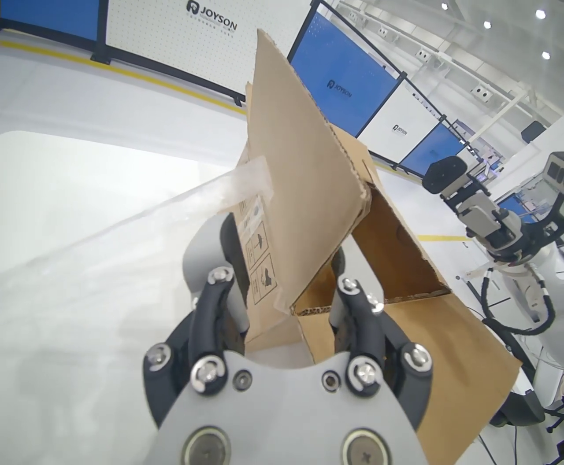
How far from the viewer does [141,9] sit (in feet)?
4.567

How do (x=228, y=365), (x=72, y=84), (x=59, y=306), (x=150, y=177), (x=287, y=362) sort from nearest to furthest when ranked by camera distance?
(x=228, y=365), (x=59, y=306), (x=287, y=362), (x=150, y=177), (x=72, y=84)

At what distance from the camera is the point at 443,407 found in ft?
0.492

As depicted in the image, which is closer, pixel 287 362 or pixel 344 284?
pixel 344 284

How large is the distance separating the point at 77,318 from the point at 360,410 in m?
0.294

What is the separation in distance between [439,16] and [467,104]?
2.171 meters

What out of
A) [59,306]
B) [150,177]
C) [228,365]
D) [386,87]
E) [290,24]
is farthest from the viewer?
[386,87]

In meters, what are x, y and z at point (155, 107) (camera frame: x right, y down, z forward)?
(-1.002, -0.950, 1.533)

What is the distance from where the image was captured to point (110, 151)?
0.350m

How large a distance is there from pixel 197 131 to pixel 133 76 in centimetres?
73.5

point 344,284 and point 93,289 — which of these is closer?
point 344,284

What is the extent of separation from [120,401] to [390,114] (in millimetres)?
3669

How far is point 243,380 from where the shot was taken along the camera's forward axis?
0.061 meters

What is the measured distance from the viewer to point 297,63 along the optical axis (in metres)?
2.075

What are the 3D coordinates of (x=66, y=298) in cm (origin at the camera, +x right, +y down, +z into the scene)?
(-24.3, 7.2, 21.5)

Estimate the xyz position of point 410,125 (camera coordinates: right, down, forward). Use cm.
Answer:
(189.9, -167.2, 319.2)

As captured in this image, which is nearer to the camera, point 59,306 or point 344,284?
point 344,284

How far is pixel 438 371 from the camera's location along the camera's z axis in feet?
0.563

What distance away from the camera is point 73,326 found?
205 mm

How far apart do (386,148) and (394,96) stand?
924 millimetres

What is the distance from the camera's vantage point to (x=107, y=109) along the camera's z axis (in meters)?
1.270

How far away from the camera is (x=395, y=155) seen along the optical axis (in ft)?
12.100

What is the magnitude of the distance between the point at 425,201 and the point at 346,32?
2900mm
